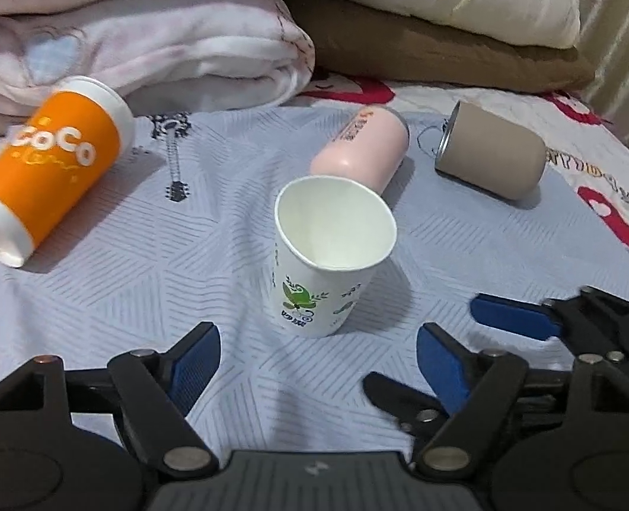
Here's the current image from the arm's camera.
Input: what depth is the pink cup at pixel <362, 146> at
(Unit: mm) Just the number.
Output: 331
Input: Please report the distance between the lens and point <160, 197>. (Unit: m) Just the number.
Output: 0.325
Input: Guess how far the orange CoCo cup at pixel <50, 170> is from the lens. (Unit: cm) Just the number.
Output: 24.3
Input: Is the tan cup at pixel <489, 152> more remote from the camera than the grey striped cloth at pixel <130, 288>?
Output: Yes.
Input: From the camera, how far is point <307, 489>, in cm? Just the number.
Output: 5.6
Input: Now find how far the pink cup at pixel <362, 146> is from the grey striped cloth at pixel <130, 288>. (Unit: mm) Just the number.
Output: 199
